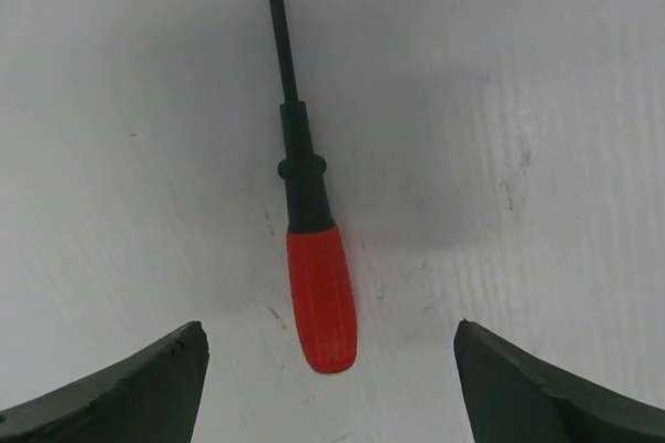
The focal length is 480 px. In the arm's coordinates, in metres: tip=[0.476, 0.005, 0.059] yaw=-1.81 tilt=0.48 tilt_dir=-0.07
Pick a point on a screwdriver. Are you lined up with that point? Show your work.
Screwdriver: at (320, 282)
Going straight down, the gripper lands at: (338, 294)
Gap right in the image ~ -0.006 m
Gap up in the image ~ 0.005 m
Image right, in the arm's axes = (cos(yaw), sin(yaw)) = (cos(-1.81), sin(-1.81)) = (-0.237, -0.972)
Image up, in the arm's axes = (-sin(yaw), cos(yaw)) = (0.972, -0.237)
Move = gap right * image right + gap up * image up = -0.006 * (-0.237, -0.972) + 0.005 * (0.972, -0.237) = (0.006, 0.005) m
Target = tip + move = (0.476, 0.005) + (0.006, 0.005) = (0.482, 0.010) m
Length of the move = sqrt(0.006**2 + 0.005**2) = 0.008 m
Lined up (within 0.02 m)? 0.008 < 0.02, so yes
